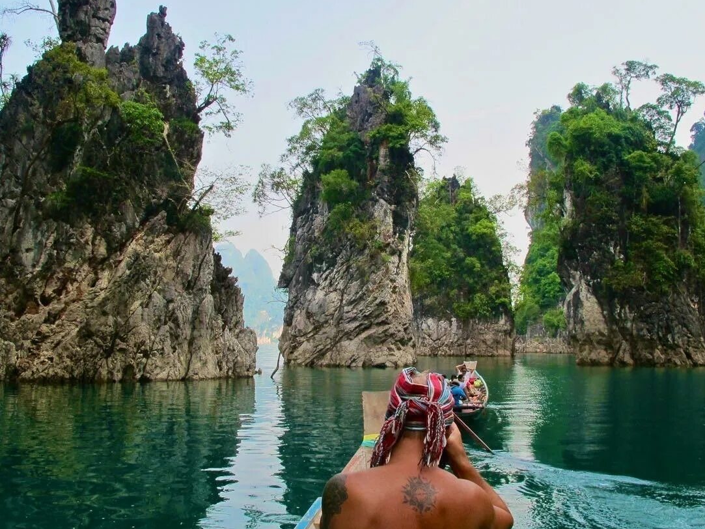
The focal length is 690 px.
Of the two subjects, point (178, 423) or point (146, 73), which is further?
point (146, 73)

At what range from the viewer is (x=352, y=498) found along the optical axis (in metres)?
3.07

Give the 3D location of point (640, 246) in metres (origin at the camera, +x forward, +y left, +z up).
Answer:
(47.51, -19.68, 1.22)

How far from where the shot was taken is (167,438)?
47.2ft

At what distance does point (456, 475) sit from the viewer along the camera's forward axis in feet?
11.4

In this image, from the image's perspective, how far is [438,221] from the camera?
58509 millimetres

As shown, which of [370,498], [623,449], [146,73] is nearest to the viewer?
[370,498]

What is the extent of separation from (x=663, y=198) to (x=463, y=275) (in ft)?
79.3

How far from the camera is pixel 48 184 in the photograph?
28.0 meters

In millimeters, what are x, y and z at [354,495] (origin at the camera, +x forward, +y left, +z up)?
(3065, -8, -1022)

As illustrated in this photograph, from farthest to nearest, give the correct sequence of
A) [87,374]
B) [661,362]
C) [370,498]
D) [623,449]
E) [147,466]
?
[661,362], [87,374], [623,449], [147,466], [370,498]

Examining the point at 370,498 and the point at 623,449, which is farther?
the point at 623,449

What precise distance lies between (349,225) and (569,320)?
17814mm

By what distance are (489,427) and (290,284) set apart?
1581 inches

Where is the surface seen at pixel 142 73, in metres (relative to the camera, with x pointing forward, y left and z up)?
(32.64, 9.92, 9.04)

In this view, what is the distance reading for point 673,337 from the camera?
1823 inches

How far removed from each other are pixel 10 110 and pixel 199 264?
9.93 meters

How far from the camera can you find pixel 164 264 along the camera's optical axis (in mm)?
28777

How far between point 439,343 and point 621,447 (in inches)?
2153

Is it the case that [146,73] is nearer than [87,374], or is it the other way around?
[87,374]

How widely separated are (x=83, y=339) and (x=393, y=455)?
2513 cm

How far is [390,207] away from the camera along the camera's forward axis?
4901 cm

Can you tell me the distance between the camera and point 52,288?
2677 cm
